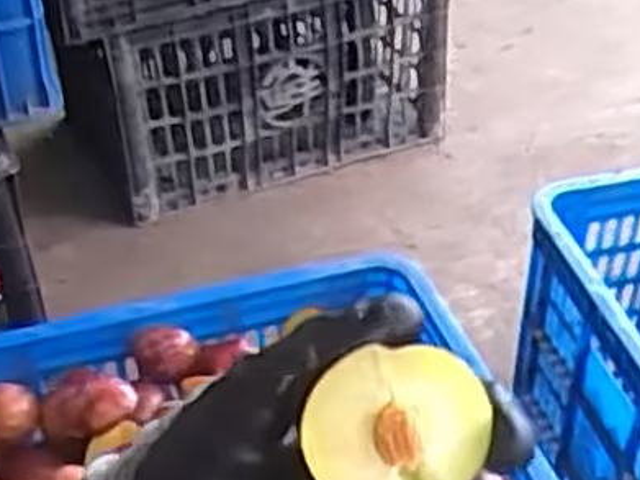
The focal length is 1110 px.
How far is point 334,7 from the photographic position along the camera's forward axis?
1504 mm

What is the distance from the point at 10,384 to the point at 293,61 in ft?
2.349

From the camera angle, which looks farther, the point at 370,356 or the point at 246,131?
the point at 246,131

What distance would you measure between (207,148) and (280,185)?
12.4 centimetres

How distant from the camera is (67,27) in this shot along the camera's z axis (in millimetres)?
1218

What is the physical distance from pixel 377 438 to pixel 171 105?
45.03 inches

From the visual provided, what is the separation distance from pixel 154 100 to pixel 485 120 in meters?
0.472

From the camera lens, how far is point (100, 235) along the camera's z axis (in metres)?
1.484

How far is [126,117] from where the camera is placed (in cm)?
133.7

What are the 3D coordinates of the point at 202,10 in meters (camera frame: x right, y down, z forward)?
(-0.140, -0.270, 1.328)

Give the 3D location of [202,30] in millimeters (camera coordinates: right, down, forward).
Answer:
(-144, -253, 1357)

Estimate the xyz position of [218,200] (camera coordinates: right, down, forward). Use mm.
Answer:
(-140, -53, 1523)

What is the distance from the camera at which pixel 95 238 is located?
4.854 ft

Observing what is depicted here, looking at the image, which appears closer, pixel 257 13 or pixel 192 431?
pixel 192 431

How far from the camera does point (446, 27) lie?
1.564 metres

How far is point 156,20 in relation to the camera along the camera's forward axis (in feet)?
4.277

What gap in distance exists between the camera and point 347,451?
311 millimetres

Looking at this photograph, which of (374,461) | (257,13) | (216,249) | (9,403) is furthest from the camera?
(216,249)

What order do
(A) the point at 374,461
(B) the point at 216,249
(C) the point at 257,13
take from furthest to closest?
(B) the point at 216,249
(C) the point at 257,13
(A) the point at 374,461

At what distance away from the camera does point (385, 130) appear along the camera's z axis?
1.568 meters

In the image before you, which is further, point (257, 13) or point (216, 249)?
point (216, 249)

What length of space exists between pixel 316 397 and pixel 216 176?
3.981 feet
